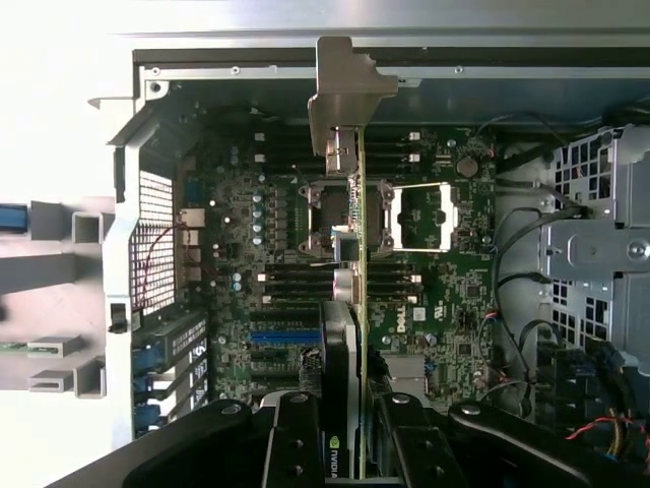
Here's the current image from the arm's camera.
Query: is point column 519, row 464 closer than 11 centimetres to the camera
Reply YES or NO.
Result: YES
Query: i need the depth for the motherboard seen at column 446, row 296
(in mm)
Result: Approximately 397 millimetres.
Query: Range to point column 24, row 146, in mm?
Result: Looks like 419 millimetres.
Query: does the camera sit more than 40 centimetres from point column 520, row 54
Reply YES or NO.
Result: NO
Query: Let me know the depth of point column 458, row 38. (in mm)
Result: 403 millimetres from the camera.
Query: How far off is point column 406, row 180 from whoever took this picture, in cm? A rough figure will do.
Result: Depth: 39 centimetres.
